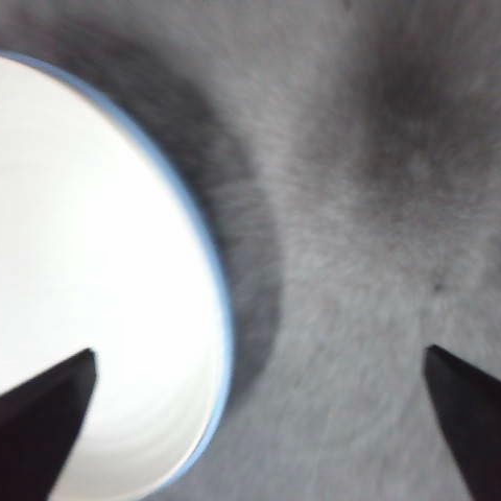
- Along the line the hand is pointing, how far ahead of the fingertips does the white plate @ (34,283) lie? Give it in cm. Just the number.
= 10.7
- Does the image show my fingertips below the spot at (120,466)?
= no
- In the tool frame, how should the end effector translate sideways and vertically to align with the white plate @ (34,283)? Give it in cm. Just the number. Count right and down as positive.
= -11.2, 2.8
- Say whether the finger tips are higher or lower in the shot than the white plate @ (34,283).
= lower
